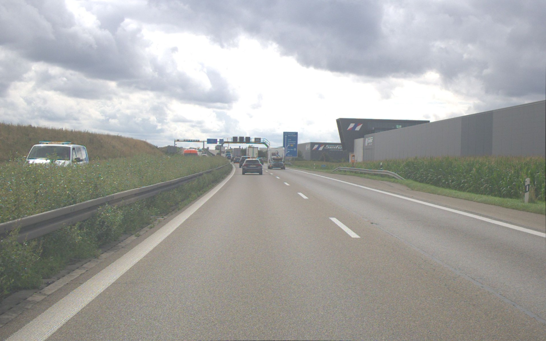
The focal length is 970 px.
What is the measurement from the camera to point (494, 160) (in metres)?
56.6

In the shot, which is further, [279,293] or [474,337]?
[279,293]

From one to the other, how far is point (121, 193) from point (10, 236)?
27.3ft

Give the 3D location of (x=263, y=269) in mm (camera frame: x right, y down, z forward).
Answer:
(-111, 1406, 13471)

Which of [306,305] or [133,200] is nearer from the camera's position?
[306,305]

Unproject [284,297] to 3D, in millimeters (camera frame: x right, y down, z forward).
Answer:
(149, 1440, 10806)

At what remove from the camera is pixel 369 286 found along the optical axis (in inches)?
461

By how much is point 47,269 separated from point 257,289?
8.97 ft

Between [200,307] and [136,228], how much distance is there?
975cm

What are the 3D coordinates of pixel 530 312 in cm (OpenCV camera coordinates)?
(267, 149, 1003)

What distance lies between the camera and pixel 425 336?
8.35 meters

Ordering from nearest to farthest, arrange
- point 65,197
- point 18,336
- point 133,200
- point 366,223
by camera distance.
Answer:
point 18,336 < point 65,197 < point 133,200 < point 366,223

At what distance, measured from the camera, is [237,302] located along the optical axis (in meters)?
10.4

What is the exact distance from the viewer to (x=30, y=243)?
11.4 metres

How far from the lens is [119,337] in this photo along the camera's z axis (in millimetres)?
8329

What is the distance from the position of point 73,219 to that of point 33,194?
4.12 ft

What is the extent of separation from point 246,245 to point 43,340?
8973 mm

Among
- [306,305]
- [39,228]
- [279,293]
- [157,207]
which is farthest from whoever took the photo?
[157,207]

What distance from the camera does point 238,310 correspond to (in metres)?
9.88

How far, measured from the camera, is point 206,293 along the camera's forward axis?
11.1 meters

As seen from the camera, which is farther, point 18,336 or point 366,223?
point 366,223

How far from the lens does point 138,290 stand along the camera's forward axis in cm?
1128

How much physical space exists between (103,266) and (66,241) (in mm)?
684
